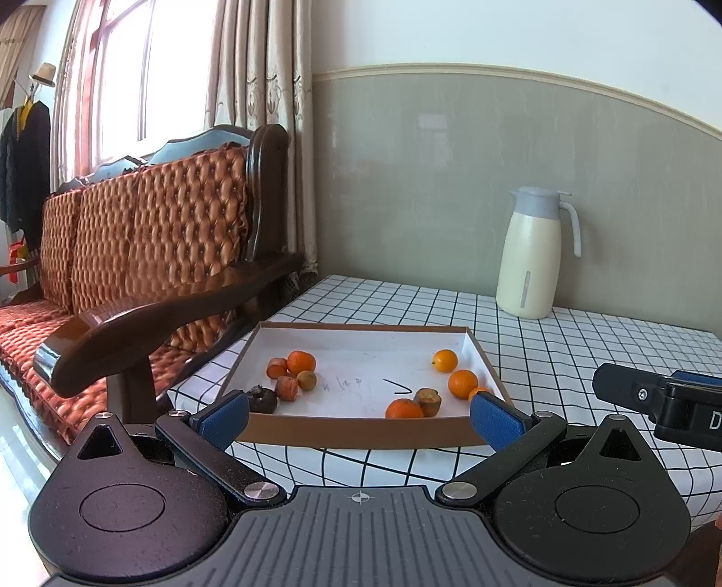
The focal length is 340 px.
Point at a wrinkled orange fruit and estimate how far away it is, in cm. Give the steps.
Position in the image: (462, 379)
Edges: (453, 394), (471, 371)
Size in pixels = √((471 - 453)² + (394 - 371)²) = 29 px
Physical size ≈ 3.8 cm
Distance = focal length × physical size / size in pixels = 340 × 3.8 / 29 = 44.6 cm
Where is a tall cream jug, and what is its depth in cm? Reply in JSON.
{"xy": [532, 245], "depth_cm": 61.1}
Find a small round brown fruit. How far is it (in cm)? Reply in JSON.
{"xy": [307, 379], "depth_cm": 43.0}
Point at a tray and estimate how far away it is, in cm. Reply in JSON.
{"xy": [357, 357], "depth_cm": 51.7}
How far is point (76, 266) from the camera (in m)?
1.030
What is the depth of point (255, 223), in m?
0.756
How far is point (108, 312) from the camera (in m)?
0.383
